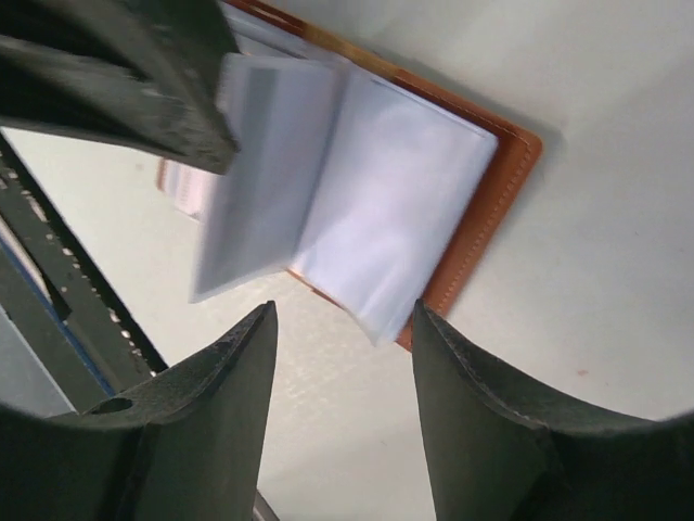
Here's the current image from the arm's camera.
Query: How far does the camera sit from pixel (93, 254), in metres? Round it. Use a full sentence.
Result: From where the picture was taken, pixel (93, 254) is about 0.30 m away.
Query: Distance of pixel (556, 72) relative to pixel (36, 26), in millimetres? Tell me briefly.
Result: Straight-line distance, pixel (36, 26) to pixel (556, 72): 145 mm.
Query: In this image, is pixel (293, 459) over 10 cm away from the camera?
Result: yes
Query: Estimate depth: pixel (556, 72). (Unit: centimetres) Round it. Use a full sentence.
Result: Measured from the camera, pixel (556, 72) is 15 cm away.
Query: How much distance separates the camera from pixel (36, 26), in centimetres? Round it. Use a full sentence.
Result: Measured from the camera, pixel (36, 26) is 11 cm away.
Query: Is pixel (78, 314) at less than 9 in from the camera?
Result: no
